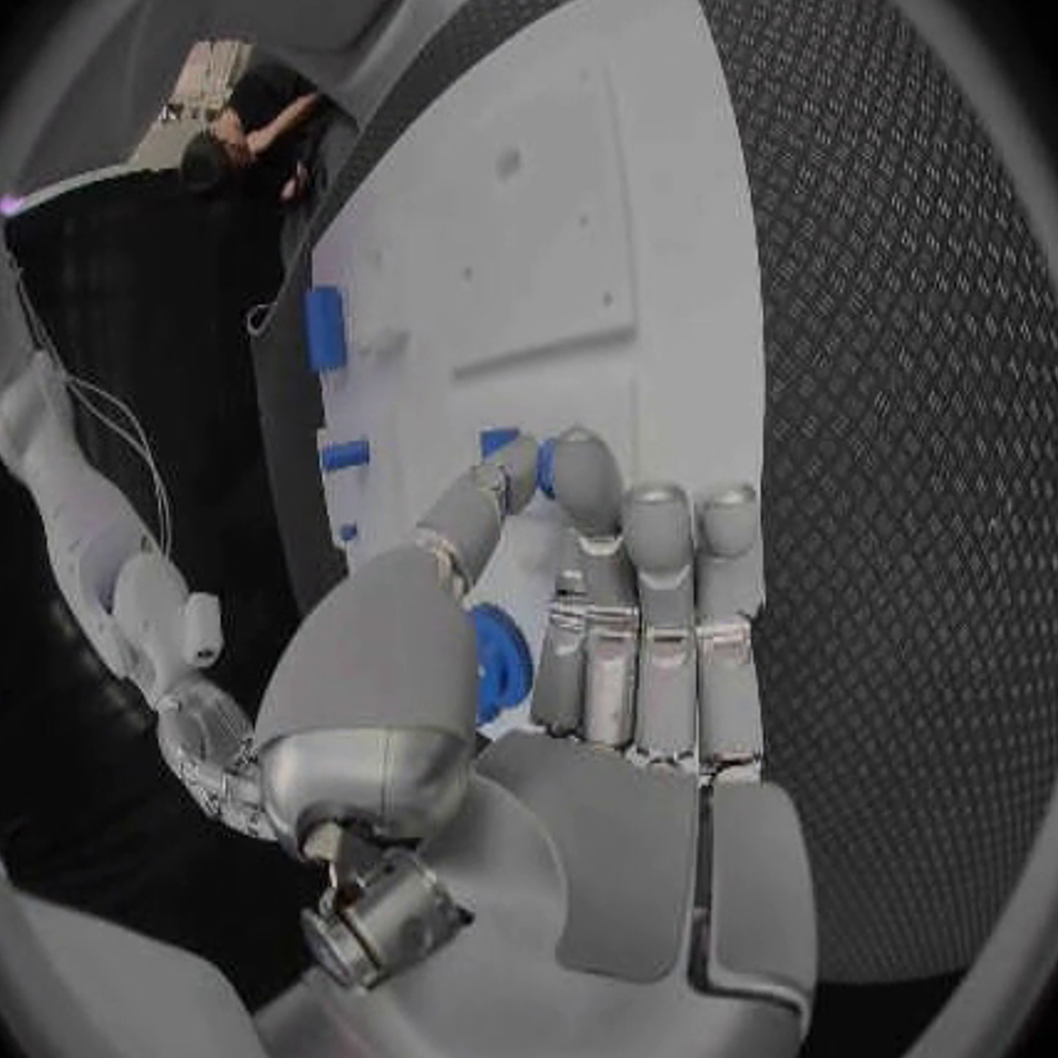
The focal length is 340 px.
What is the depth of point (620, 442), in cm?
13.3
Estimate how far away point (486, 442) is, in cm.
15.1
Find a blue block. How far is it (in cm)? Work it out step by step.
Position in the image: (323, 306)
Edge pixels: (322, 285), (328, 369)
Size in pixels = √((328 - 322)² + (369 - 285)²) = 84 px
Actual size ≈ 6.2 cm
Depth = focal length × actual size / size in pixels = 340 × 6.2 / 84 = 25.1 cm
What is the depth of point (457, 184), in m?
0.150
